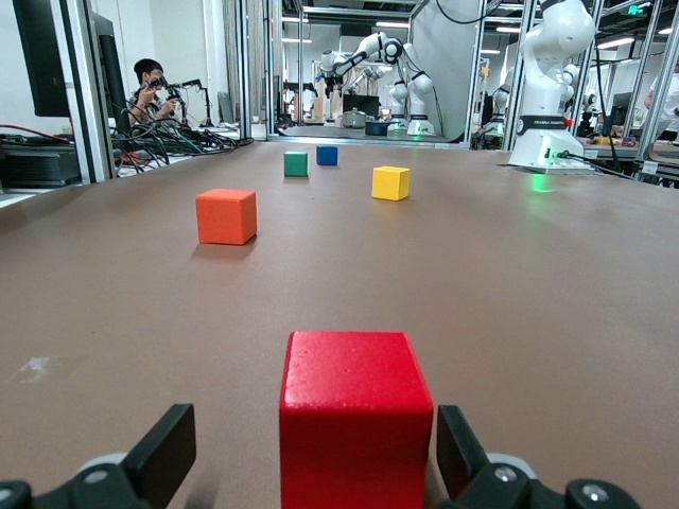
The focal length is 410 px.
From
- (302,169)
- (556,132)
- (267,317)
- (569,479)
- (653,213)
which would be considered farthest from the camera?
(556,132)

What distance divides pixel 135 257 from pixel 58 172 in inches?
18.25

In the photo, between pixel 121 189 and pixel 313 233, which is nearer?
pixel 313 233

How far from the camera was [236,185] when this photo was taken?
77.6 cm

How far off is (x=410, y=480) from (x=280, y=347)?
0.424 ft

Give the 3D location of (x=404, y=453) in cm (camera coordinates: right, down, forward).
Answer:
(2.0, 6.2, 13.0)

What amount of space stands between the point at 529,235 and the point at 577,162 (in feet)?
2.638

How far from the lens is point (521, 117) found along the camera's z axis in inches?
46.94

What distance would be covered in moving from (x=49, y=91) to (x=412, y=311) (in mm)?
1220

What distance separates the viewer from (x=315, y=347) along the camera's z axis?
6.11 inches

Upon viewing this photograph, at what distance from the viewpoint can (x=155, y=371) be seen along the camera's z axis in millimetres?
218

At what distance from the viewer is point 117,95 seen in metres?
1.248

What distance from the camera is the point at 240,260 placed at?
385 millimetres

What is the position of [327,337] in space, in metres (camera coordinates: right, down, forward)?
(-0.006, 0.031, 0.162)

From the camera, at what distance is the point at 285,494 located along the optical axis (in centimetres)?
13.0

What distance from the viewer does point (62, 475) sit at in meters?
0.154

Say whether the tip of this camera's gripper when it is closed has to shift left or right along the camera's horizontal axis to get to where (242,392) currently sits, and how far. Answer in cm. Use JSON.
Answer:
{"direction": "left", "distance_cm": 4.0}

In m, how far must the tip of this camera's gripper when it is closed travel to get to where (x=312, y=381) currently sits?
0.036

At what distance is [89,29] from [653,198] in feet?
3.430

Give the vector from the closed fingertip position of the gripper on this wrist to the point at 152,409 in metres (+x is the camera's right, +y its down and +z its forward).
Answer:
(-0.078, 0.008, 0.025)

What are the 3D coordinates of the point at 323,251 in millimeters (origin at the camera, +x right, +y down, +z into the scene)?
(-20, -7, 418)

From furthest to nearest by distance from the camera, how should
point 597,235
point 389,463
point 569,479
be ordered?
point 597,235 → point 569,479 → point 389,463

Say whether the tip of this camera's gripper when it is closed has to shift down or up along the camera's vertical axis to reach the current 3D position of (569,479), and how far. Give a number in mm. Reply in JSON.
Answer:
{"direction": "down", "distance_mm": 25}

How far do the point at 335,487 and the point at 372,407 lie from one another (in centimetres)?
3.0

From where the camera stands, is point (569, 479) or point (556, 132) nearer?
point (569, 479)

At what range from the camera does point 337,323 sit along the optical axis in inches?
10.89
